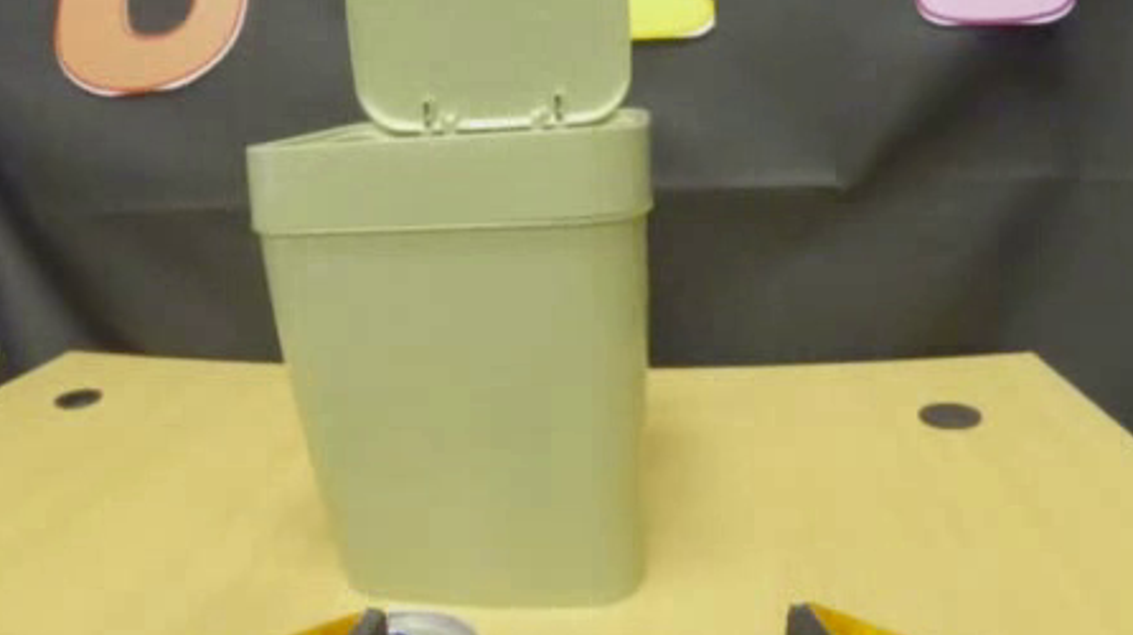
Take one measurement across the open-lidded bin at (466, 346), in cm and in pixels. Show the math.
Physical span ~ 19.2 cm
Edges: (257, 236), (646, 236)
Apparent span = 646 - 257 = 389 px
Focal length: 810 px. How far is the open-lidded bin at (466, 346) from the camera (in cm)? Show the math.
Distance = focal length * physical span / apparent span = 810 * 19.2 / 389 = 40.0 cm
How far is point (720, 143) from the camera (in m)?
0.806
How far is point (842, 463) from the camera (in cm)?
58.9
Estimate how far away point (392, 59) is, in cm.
53.4
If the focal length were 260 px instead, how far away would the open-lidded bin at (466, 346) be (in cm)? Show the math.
Distance = focal length * physical span / apparent span = 260 * 19.2 / 389 = 12.8 cm
